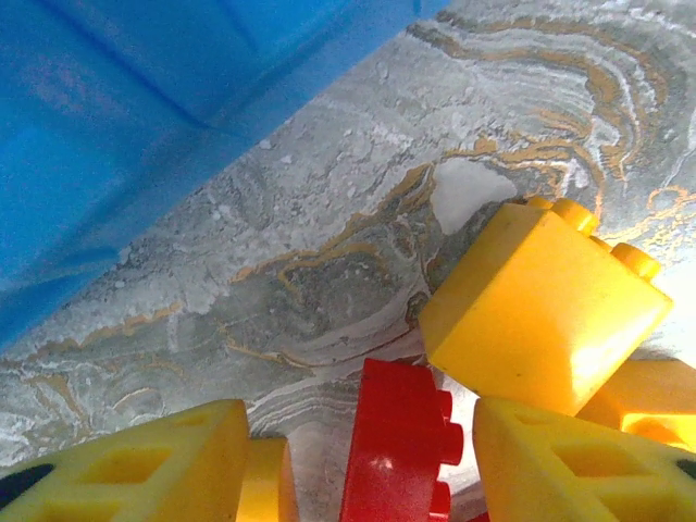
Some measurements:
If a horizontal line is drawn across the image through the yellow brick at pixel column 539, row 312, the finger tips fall below it.
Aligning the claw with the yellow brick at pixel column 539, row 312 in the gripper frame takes 36 millimetres right and 25 millimetres up.
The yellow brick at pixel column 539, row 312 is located 45 millimetres from the end effector's fingertips.
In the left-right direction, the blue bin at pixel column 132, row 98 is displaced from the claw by 29 millimetres left.
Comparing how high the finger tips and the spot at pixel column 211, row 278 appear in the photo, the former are lower.
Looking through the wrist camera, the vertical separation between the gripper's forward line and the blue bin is 67 millimetres up.
